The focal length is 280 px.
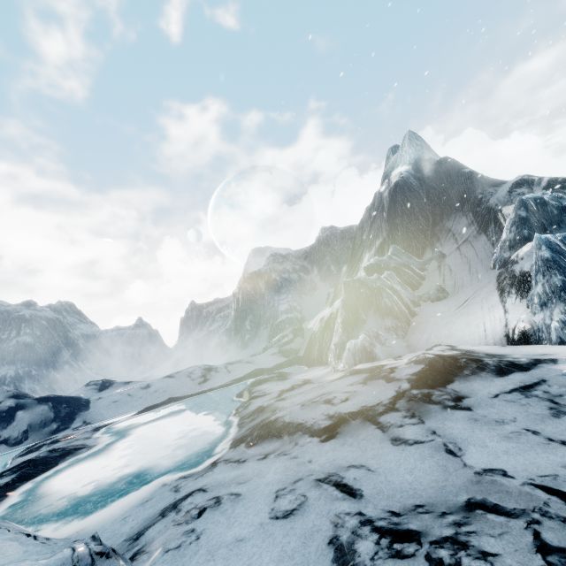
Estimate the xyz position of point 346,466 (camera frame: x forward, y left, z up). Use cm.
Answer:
(712, -159, -462)

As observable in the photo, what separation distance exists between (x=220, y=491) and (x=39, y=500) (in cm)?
1034

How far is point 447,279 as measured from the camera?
28.6 metres

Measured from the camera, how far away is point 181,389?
35250mm

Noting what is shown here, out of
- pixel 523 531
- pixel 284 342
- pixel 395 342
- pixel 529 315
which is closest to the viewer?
pixel 523 531

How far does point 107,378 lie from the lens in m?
73.0

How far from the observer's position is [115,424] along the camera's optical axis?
2556 centimetres

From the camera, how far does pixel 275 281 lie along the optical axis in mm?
72625

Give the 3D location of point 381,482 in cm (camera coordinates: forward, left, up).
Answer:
(603, -210, -425)

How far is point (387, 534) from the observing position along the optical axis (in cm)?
427

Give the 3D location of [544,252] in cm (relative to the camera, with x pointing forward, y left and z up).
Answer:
(1717, -1586, 185)

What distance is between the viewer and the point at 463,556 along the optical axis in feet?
11.3

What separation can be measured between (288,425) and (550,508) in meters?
7.84

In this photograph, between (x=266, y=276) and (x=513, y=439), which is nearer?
(x=513, y=439)

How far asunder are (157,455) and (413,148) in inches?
2251

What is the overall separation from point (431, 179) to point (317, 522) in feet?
160

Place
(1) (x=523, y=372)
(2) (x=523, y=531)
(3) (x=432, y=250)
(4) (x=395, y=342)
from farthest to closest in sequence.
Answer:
(3) (x=432, y=250)
(4) (x=395, y=342)
(1) (x=523, y=372)
(2) (x=523, y=531)

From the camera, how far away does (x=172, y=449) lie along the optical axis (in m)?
14.5

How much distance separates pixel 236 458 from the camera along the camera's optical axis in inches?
385

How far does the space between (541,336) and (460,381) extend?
833cm

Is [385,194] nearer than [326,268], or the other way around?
[385,194]

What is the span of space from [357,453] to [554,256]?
1760 centimetres
